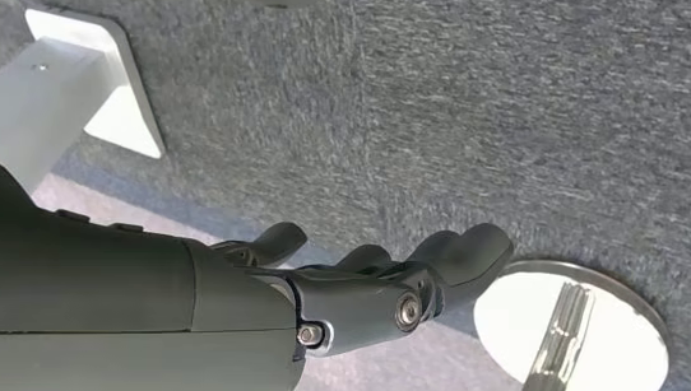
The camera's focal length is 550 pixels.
Depth-wise, the spot at x=101, y=110 exceeds the spot at x=72, y=101 by 15 centimetres.
The estimated depth of the spot at x=510, y=210 from the camera is 78 centimetres.
The spot at x=389, y=364 sits 119 centimetres from the camera.
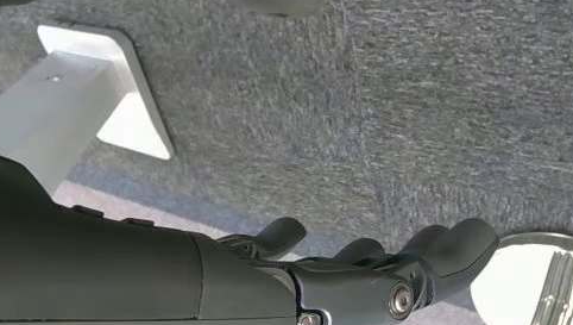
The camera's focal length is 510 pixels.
Depth-wise, the spot at x=434, y=135 exceeds the spot at x=482, y=11 by 15 centimetres.
The estimated depth of the spot at x=492, y=137 from the camera is 71 centimetres.
The spot at x=401, y=150 sits 81 centimetres from the camera.
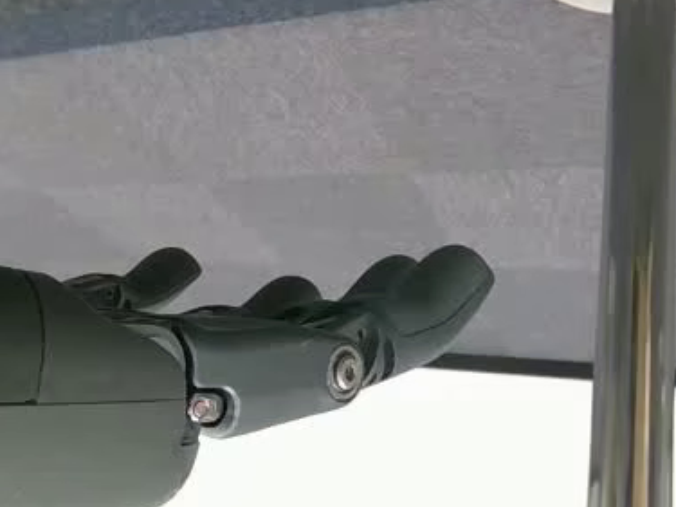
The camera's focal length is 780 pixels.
Depth-wise, the spot at x=307, y=197 exceeds the spot at x=219, y=98 by 26 centimetres.
The estimated depth of the spot at x=374, y=488 from the camera is 166 centimetres.
The spot at x=431, y=71 sits 111 centimetres from the camera.
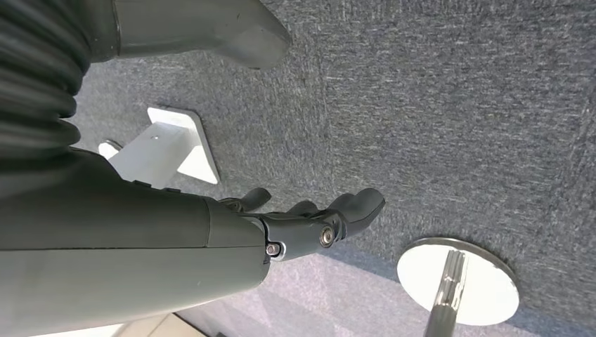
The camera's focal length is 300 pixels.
The estimated depth of the spot at x=327, y=293 from the camera is 119 centimetres.
The spot at x=391, y=182 sits 76 centimetres from the camera.
